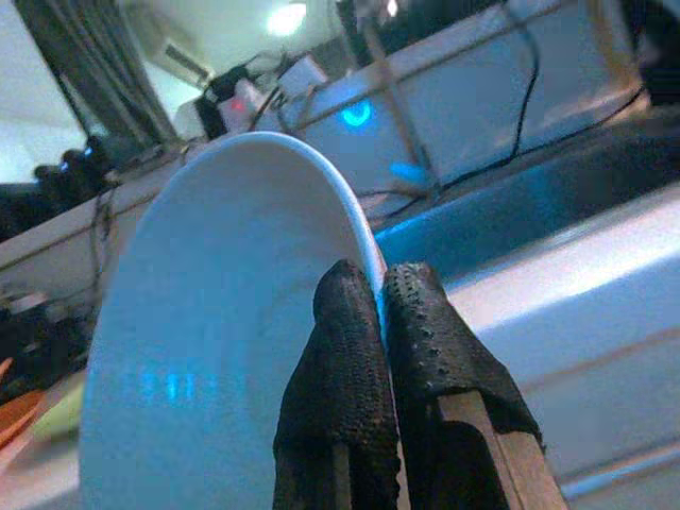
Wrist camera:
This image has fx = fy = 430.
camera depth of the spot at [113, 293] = 0.188m
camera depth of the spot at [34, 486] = 0.285m
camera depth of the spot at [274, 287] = 0.179m
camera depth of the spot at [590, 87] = 0.678m
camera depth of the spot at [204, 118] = 0.748m
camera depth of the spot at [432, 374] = 0.062m
